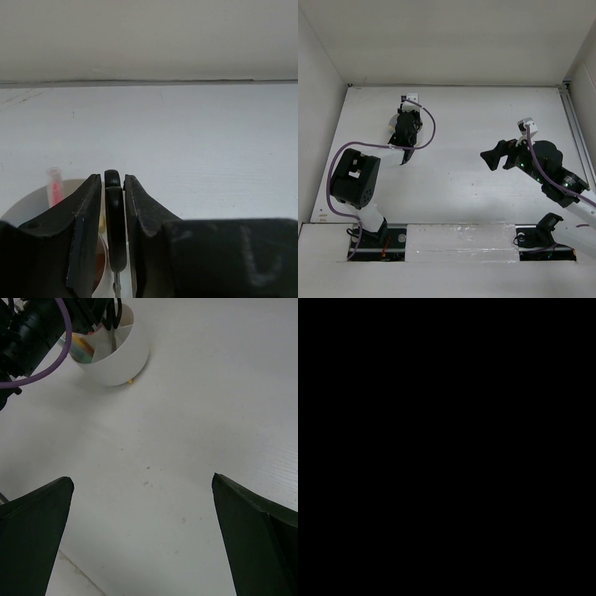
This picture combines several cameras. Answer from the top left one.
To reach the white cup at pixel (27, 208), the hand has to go left.
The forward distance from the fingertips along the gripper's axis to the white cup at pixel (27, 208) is 17 mm.
